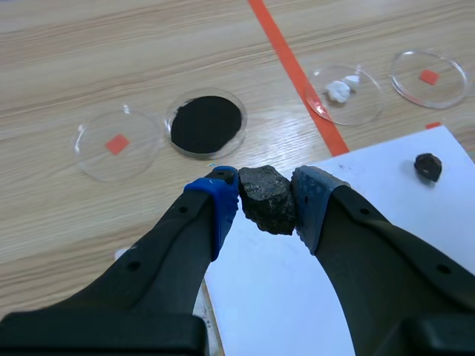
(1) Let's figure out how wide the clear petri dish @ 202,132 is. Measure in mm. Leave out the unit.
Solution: 90
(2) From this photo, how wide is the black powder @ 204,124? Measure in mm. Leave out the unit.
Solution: 76
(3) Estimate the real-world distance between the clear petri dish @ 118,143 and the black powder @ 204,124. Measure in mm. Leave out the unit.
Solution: 94
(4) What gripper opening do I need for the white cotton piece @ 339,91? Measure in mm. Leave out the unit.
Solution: 28
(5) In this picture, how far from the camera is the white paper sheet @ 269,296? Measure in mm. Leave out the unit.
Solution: 242
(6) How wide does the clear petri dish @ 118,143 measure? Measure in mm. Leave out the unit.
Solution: 92
